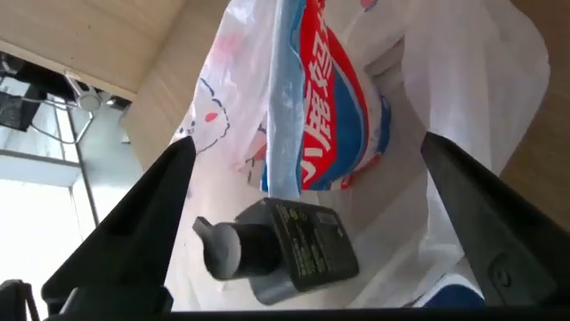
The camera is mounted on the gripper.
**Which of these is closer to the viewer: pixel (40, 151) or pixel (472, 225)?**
pixel (472, 225)

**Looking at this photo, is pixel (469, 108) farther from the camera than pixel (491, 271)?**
Yep.

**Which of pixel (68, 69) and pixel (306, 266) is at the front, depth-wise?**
pixel (306, 266)

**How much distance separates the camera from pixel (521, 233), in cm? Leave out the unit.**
6.7

